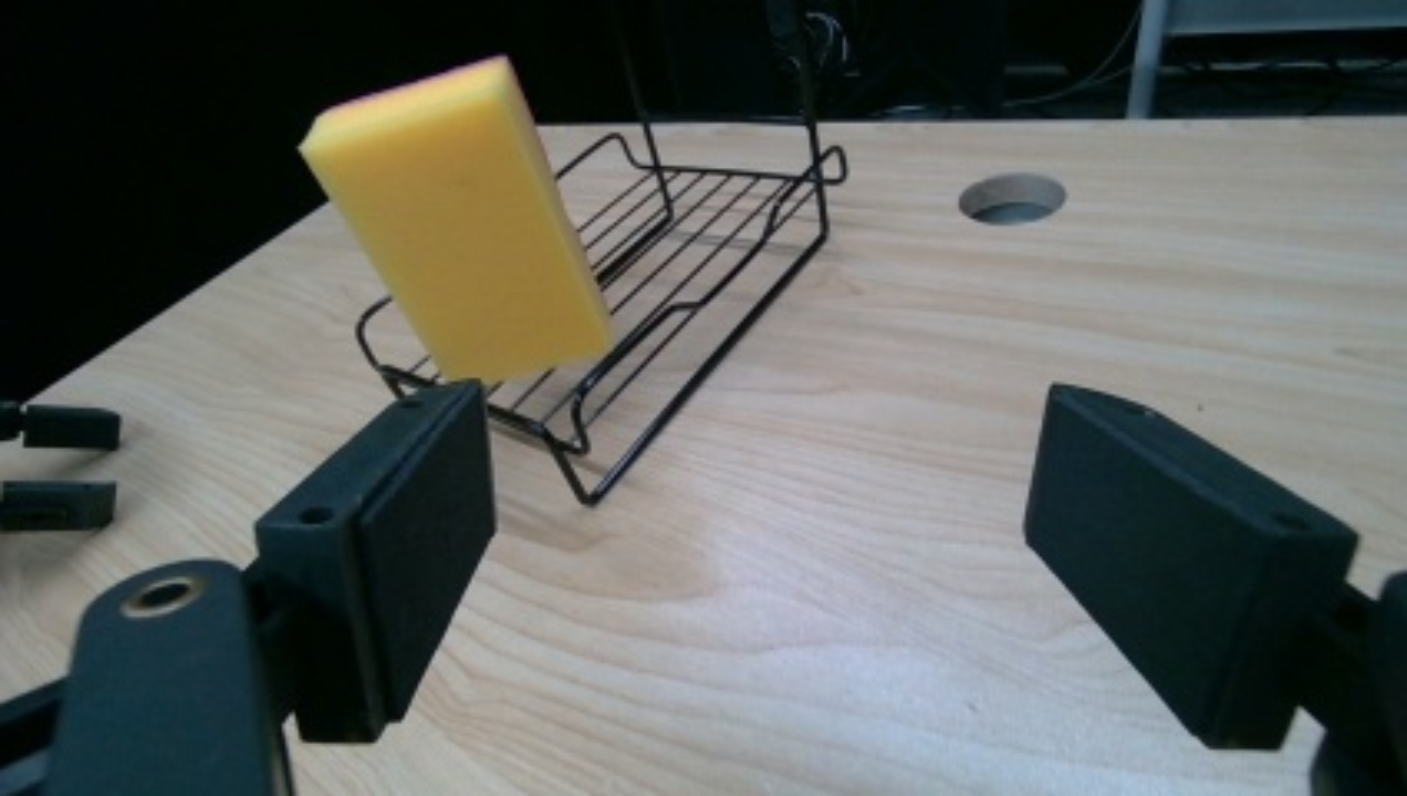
Input: Pushing the yellow rectangular foam sponge at [423, 154] rightward: does that bring it nearer the image centre?
Output: yes
Input: If the yellow rectangular foam sponge at [423, 154] were pushed to the right in the image, would it end up nearer the photo's centre?
Output: yes
